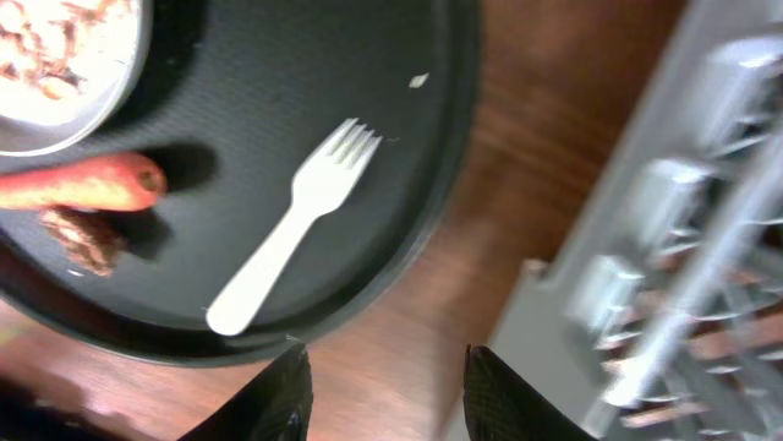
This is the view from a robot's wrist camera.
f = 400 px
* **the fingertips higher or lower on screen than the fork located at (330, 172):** Lower
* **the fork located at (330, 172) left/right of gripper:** Left
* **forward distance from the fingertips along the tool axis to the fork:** 13 cm
